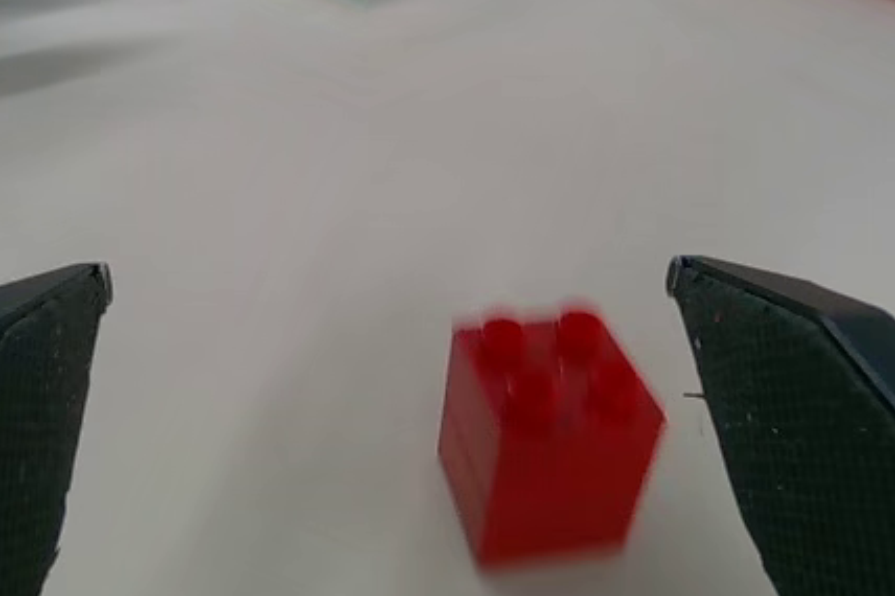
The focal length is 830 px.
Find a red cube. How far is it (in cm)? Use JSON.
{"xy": [551, 419], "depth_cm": 14.2}
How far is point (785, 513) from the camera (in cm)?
7.8
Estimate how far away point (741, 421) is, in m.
0.086
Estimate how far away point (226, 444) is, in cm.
18.1
